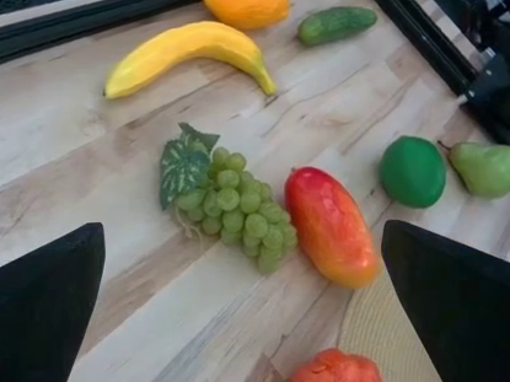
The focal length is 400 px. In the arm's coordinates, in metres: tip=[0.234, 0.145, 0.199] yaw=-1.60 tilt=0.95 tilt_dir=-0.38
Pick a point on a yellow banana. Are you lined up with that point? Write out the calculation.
Yellow banana: at (205, 38)
Where the gripper would land if it went straight down: (91, 334)
Error right in the picture ≈ 0.066 m
Error up in the picture ≈ 0.279 m
Picture right, in the arm's axes = (cos(yaw), sin(yaw)) = (cos(-1.60), sin(-1.60)) = (-0.029, -1.000)
Picture up, in the arm's axes = (-sin(yaw), cos(yaw)) = (1.000, -0.029)
Move = error right × picture right + error up × picture up = 0.066 × (-0.029, -1.000) + 0.279 × (1.000, -0.029) = (0.277, -0.074) m
Goal = tip + move = (0.234, 0.145) + (0.277, -0.074) = (0.511, 0.071) m
Distance to move = √(0.277² + (-0.074)²) = 0.287 m
Lined up (within 0.02 m)? 0.287 ≥ 0.02, so no
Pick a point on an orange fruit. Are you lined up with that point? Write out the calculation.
Orange fruit: at (246, 0)
Where the gripper would land if it went straight down: (91, 334)
Error right in the picture ≈ 0.109 m
Error up in the picture ≈ 0.347 m
Picture right, in the arm's axes = (cos(yaw), sin(yaw)) = (cos(-1.60), sin(-1.60)) = (-0.029, -1.000)
Picture up, in the arm's axes = (-sin(yaw), cos(yaw)) = (1.000, -0.029)
Move = error right × picture right + error up × picture up = 0.109 × (-0.029, -1.000) + 0.347 × (1.000, -0.029) = (0.344, -0.119) m
Goal = tip + move = (0.234, 0.145) + (0.344, -0.119) = (0.578, 0.026) m
Distance to move = √(0.344² + (-0.119)²) = 0.364 m
Lined up (within 0.02 m)? 0.364 ≥ 0.02, so no
